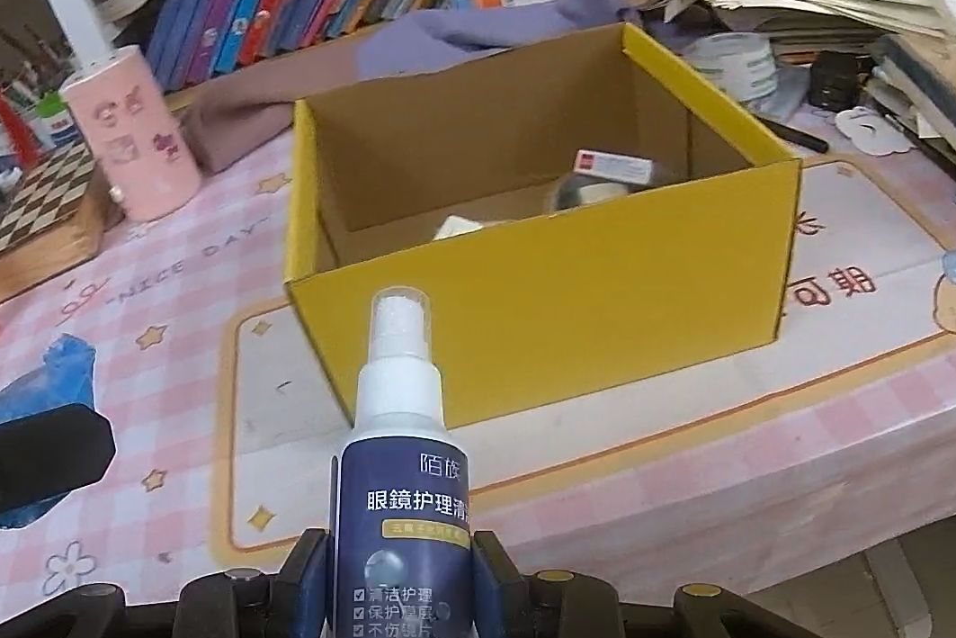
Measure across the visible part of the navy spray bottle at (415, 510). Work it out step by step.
Real size ≈ 2.8 cm
Edges: (333, 510), (467, 510)
Size in pixels = 467 - 333 = 134 px
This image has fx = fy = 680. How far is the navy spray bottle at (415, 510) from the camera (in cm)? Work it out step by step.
Distance from the camera = focal length * real size / size in pixels = 680 * 2.8 / 134 = 14.2 cm
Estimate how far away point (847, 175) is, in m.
0.420
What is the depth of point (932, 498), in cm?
34.3
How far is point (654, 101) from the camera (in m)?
0.404
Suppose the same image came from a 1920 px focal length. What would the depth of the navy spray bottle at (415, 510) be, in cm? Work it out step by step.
Distance from the camera = focal length * real size / size in pixels = 1920 * 2.8 / 134 = 40.1 cm
